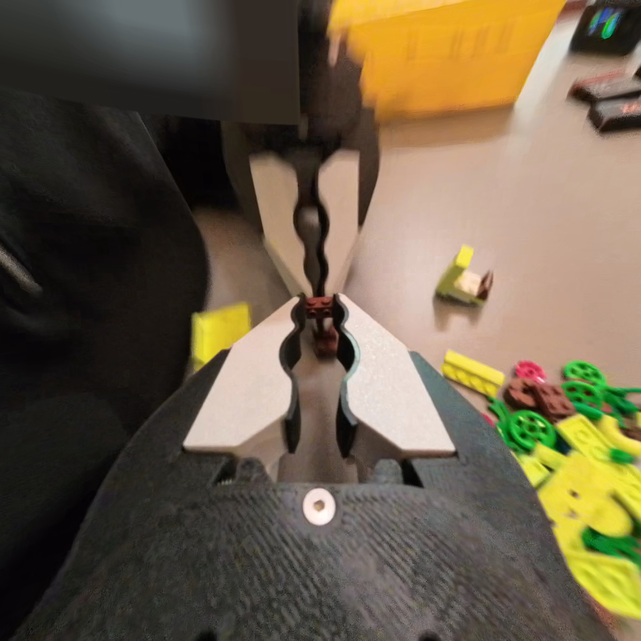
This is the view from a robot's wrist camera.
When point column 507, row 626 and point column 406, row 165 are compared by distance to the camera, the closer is point column 507, row 626.
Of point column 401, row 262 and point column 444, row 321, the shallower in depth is point column 444, row 321.
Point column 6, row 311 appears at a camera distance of 5.2 inches.
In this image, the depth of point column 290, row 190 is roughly 6.2 inches.
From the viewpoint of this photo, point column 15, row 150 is 5.3 inches away.
